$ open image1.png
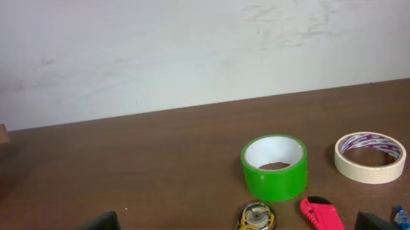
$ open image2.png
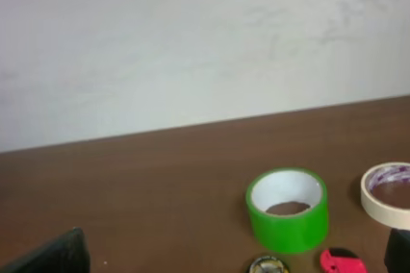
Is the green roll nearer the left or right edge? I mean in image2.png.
Right
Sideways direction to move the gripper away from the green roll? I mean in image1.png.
Left
